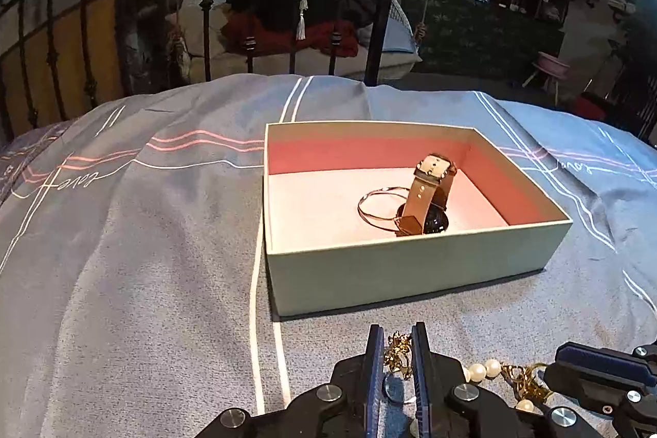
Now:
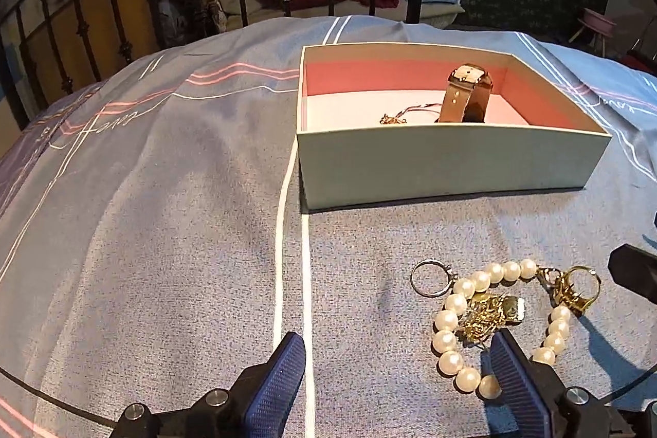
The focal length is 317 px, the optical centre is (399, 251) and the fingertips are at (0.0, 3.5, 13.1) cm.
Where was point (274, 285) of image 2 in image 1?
[255, 398]
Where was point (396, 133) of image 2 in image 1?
[364, 251]
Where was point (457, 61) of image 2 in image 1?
[420, 139]
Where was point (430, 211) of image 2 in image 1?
[397, 314]
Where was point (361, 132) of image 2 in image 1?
[330, 251]
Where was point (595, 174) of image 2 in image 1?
[555, 254]
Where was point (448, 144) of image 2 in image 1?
[414, 256]
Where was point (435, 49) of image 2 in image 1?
[397, 126]
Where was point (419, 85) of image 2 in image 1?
[381, 163]
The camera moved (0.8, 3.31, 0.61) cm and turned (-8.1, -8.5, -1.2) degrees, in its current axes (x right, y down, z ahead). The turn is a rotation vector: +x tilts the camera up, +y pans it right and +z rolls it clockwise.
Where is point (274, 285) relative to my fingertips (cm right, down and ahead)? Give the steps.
Same point in image 1: (255, 398)
Lens distortion: too large to triangulate
Depth ≈ 13.4 cm
Right of the camera ≈ -5.6 cm
Down from the camera ≈ 1.5 cm
Offset = (right, down, depth) - fingertips = (-5.6, 1.5, 13.4) - (0.0, 3.5, 13.1) = (-5.6, -2.0, 0.3) cm
Is that point where the fingertips would close? no
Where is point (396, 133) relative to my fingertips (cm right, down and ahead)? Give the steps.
Same point in image 1: (364, 251)
Lens distortion: small
With the camera's turn undone = (364, 251) rotated by (8.1, 8.5, 1.2) degrees = (412, 206)
Shift in y = 206 - 133 = 73 px
Pixels from centre = 206 - 251 = -45 px
Depth = (focal length · move down - pixels from centre · move ahead) / shift = (317 · 3.31 - (-45) · 0.61) / 73 = (1049.27 - (-27.45)) / 73 = 1076.72 / 73 = 14.7 cm
Right of the camera ≈ -0.1 cm
Down from the camera ≈ -5.8 cm
Offset = (right, down, depth) - fingertips = (-0.1, -5.8, 14.7) - (0.0, 3.5, 13.1) = (-0.1, -9.3, 1.6) cm
Is that point where the fingertips would close? no
